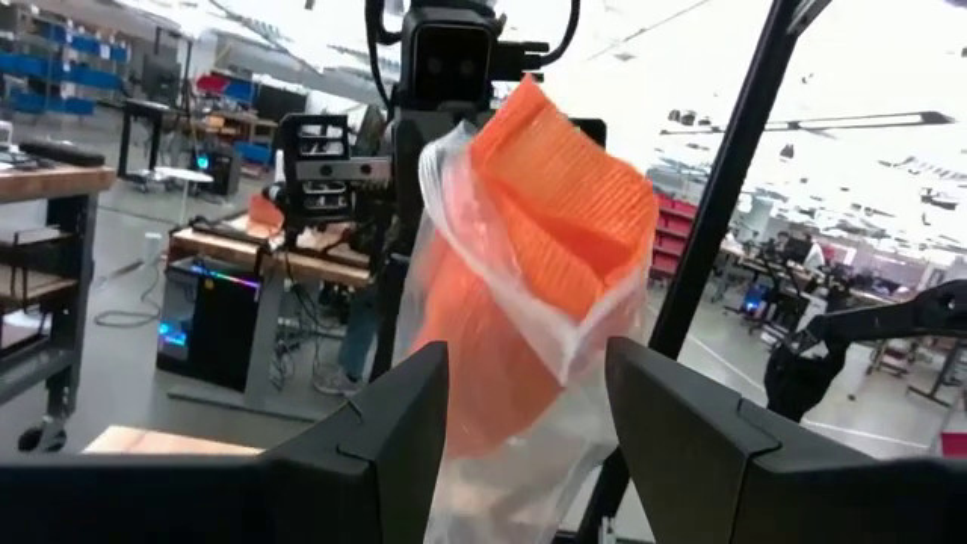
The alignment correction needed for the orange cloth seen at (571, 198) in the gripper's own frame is 11 mm to the right and 31 mm up.
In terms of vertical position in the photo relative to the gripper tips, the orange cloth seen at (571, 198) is further up.
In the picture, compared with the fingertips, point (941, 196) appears higher.
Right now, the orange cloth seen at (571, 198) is 43 mm from the gripper tips.
